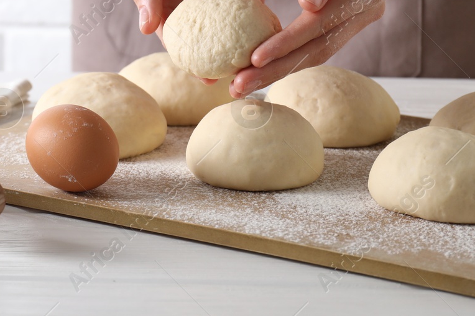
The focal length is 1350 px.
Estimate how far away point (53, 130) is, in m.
0.801
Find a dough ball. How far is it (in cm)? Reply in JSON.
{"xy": [451, 178], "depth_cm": 77.1}
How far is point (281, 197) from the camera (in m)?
0.811
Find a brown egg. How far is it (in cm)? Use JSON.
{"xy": [72, 148], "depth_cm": 79.2}
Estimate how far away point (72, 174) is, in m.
0.794
